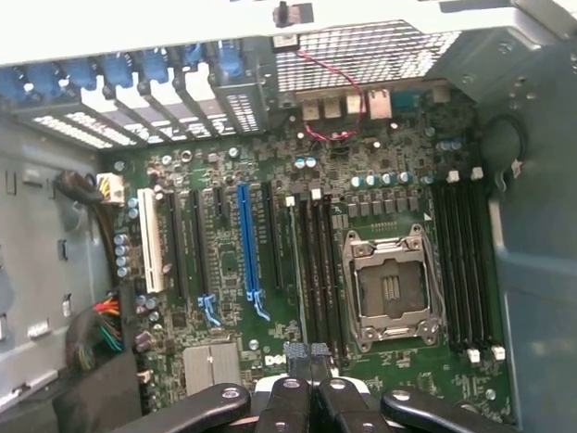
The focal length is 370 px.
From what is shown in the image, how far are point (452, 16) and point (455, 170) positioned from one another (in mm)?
157

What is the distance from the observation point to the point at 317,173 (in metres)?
0.315

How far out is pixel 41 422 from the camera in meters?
0.187

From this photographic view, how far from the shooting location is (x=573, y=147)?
216 millimetres

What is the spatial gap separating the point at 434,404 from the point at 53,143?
11.04 inches

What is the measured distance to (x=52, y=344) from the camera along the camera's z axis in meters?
0.233

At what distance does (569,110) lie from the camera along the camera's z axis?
0.215 m

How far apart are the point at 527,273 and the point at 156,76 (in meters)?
0.288

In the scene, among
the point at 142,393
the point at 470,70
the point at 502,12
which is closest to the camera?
the point at 502,12

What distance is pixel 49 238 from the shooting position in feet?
0.799

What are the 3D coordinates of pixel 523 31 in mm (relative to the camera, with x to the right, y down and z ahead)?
(120, -94, 184)

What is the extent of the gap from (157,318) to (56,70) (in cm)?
20.2

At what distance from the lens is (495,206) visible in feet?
1.008

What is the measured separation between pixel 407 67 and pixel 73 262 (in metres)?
0.282

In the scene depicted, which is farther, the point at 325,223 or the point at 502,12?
the point at 325,223

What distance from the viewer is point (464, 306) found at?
30.6cm

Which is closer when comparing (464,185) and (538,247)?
(538,247)

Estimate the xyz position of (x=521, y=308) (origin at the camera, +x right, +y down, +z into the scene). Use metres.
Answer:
(0.183, 0.072, 0.282)

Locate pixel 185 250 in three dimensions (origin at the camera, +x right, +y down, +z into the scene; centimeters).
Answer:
(-8.9, 3.0, 31.5)

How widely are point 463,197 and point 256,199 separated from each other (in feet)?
0.584

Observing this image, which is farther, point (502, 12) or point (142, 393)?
point (142, 393)

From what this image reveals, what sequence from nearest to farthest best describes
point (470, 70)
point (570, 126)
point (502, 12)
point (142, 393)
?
1. point (502, 12)
2. point (570, 126)
3. point (470, 70)
4. point (142, 393)

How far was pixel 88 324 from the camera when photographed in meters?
0.252
